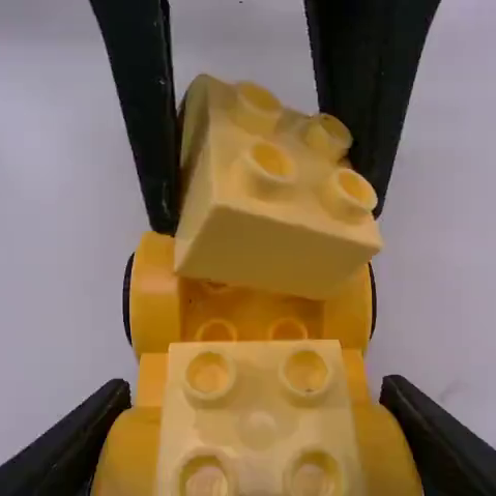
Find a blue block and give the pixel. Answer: I can't tell, because I don't see any blue block.
Where in the image do you see a yellow block, and how far from the camera (in metres)? Answer: column 276, row 251, 0.071 metres
